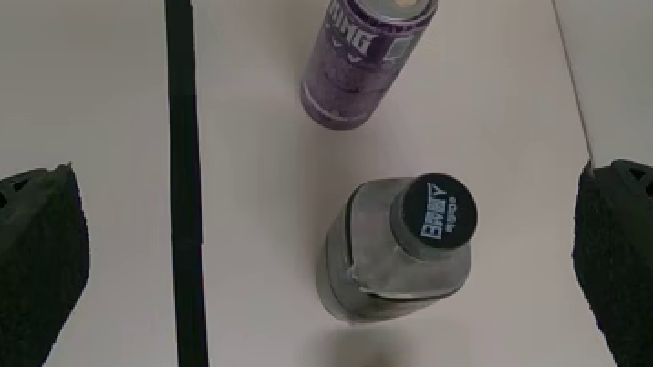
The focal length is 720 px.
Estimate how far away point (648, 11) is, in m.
0.510
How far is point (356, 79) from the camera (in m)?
0.450
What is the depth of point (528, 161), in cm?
55.5
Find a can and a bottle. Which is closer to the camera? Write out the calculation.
Can: at (383, 6), depth ≈ 39.4 cm
Bottle: at (394, 256), depth ≈ 35.6 cm
Compare the depths: 35.6 < 39.4
Closer to the camera: bottle
